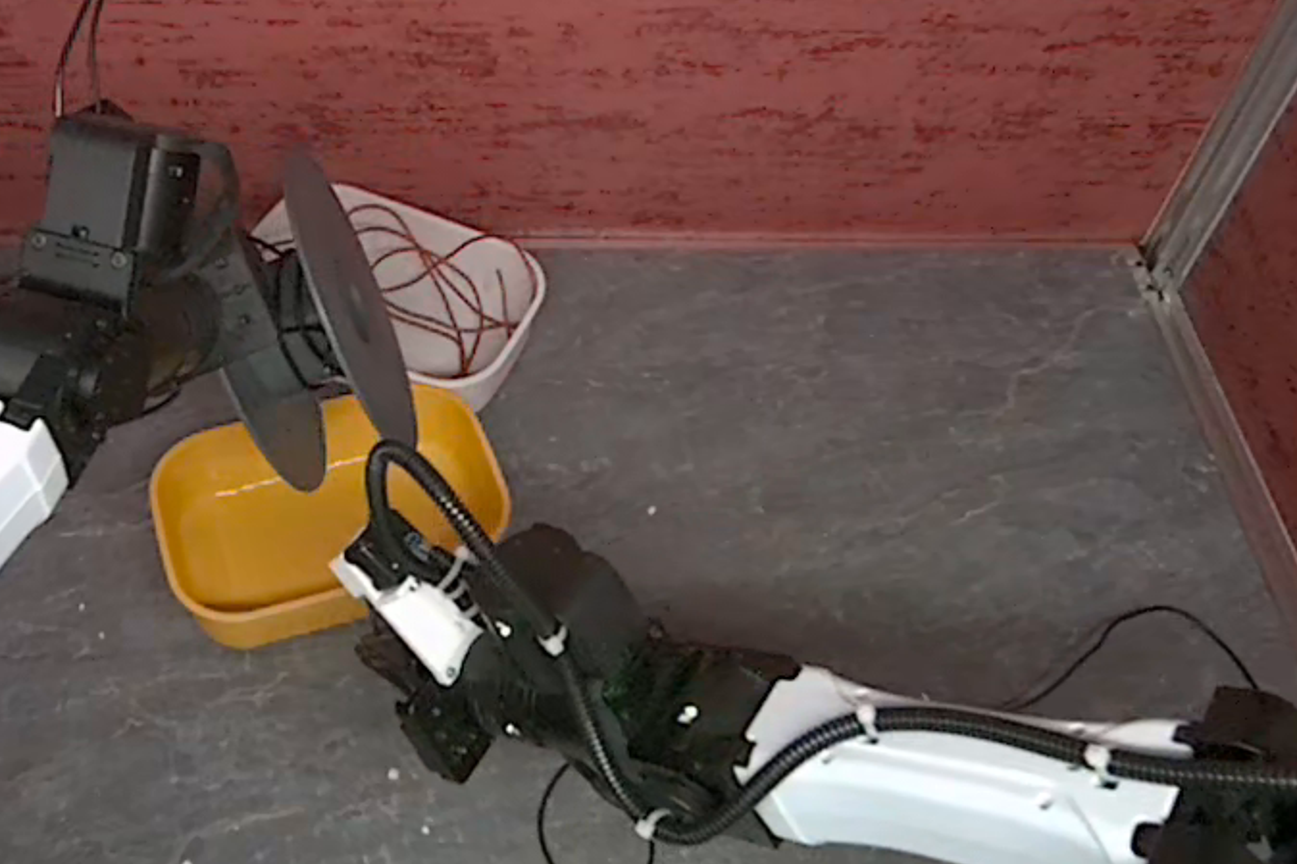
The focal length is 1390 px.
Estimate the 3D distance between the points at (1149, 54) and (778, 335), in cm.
36.4
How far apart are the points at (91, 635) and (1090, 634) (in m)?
0.712
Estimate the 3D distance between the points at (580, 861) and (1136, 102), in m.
0.766
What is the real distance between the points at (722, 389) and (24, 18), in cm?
63.2
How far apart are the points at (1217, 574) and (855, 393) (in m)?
0.294
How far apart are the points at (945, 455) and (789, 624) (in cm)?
20.2
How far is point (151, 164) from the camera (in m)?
0.599
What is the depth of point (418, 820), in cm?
91.4
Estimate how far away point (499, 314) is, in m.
1.155
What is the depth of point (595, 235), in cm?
127.3
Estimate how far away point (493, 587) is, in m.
0.662
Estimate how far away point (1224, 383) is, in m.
1.203
